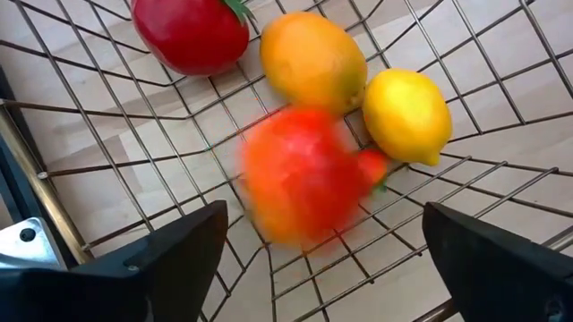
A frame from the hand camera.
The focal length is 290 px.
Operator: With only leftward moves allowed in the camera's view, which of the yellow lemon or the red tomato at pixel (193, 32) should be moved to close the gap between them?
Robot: the yellow lemon
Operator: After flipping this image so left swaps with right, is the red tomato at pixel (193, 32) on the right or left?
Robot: right
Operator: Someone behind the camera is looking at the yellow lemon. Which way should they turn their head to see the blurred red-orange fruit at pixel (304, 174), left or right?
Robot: left
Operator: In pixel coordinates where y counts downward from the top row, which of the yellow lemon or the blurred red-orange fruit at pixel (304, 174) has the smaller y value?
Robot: the yellow lemon
